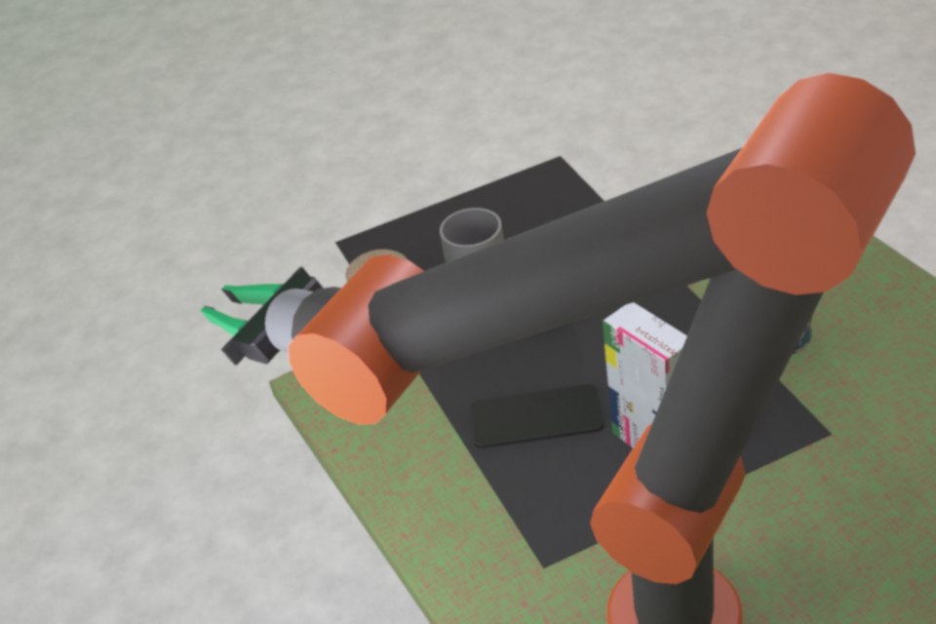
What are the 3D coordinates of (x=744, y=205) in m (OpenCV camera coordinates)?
(0.163, -0.063, 0.749)

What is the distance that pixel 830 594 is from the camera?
1.194 meters

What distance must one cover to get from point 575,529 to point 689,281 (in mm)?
521

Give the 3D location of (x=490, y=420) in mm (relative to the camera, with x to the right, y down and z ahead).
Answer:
(25, 121, 1408)

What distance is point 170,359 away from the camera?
106.24 inches

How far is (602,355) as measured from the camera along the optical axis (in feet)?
4.831

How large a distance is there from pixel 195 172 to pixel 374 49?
2.196 feet

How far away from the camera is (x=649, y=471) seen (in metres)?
1.001

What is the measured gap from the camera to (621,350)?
4.171ft

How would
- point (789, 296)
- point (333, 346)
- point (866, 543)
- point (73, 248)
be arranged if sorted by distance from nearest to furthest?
point (789, 296) → point (333, 346) → point (866, 543) → point (73, 248)

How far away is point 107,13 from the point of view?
396.1 cm

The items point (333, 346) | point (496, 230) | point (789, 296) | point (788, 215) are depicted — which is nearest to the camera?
point (788, 215)

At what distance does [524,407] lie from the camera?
55.77 inches

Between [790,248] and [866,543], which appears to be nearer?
[790,248]

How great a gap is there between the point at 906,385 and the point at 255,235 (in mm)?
1900

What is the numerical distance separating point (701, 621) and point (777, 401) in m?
0.336

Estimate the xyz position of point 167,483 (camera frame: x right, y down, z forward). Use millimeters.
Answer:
(-576, 328, 2431)

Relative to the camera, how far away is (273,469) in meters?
2.420

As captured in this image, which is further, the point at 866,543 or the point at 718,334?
the point at 866,543

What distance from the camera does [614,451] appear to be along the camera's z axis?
1360 millimetres

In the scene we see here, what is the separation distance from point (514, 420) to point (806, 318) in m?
0.604

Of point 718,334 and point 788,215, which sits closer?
point 788,215

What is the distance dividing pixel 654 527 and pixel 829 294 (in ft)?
1.950
